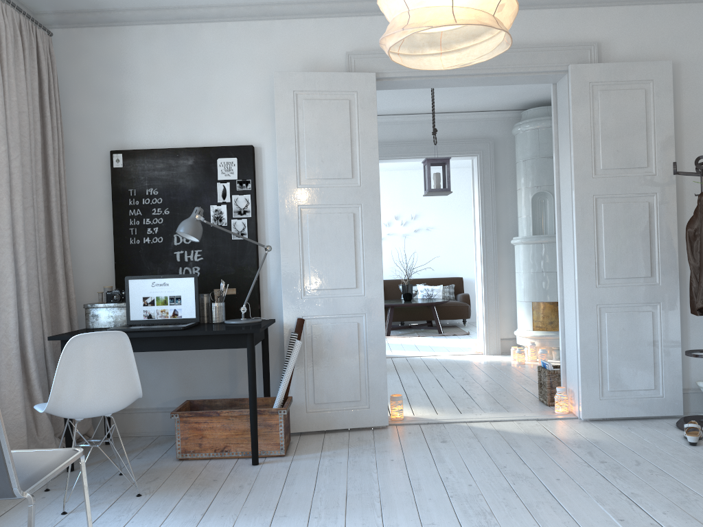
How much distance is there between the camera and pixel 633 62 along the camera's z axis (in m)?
3.97

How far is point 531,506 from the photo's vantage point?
2.67 meters

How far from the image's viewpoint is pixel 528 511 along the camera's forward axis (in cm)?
262

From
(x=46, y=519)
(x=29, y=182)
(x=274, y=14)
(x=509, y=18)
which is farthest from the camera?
(x=274, y=14)

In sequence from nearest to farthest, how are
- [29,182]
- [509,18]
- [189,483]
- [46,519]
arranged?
[509,18], [46,519], [189,483], [29,182]

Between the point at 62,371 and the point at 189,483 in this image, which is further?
the point at 189,483

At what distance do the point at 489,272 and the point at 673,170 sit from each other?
11.0ft

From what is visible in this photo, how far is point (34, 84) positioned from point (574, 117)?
340cm

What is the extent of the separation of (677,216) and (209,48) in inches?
131

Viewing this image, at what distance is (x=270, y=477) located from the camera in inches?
125

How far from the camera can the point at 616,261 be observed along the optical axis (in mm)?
3987

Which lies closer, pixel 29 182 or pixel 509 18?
pixel 509 18

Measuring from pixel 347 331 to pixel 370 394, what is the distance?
1.45 feet

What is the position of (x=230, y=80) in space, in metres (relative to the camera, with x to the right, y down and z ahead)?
(-0.81, -1.30, 4.07)

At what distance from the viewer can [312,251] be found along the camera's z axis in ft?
12.9

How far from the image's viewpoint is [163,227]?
4.03 m

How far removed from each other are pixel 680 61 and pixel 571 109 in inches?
32.5

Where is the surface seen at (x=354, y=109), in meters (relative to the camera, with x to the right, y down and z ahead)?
(0.02, -1.08, 3.98)

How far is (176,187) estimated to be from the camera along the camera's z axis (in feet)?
13.2

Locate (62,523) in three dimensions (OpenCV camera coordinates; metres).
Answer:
(-1.27, 1.09, 2.67)

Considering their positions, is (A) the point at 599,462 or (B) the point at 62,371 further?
(A) the point at 599,462

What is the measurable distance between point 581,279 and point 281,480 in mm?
2302

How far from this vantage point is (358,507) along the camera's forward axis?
8.93 ft
